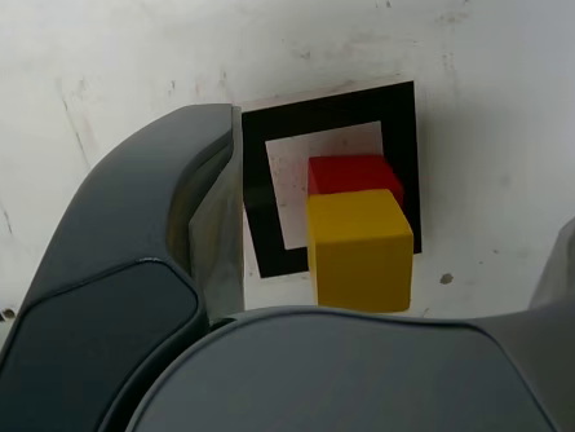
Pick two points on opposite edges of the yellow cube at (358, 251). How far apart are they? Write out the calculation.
True span ~ 4.2 cm
Edge pixels: (309, 251), (412, 251)
Apparent span = 412 - 309 = 103 px
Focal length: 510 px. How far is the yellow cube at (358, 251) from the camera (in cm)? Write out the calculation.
Depth = focal length * true span / apparent span = 510 * 4.2 / 103 = 20.8 cm
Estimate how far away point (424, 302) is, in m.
0.32
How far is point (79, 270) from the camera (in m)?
0.08
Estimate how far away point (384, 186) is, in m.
0.24
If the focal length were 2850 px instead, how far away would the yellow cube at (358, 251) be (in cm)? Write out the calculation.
Depth = focal length * true span / apparent span = 2850 * 4.2 / 103 = 116.2 cm
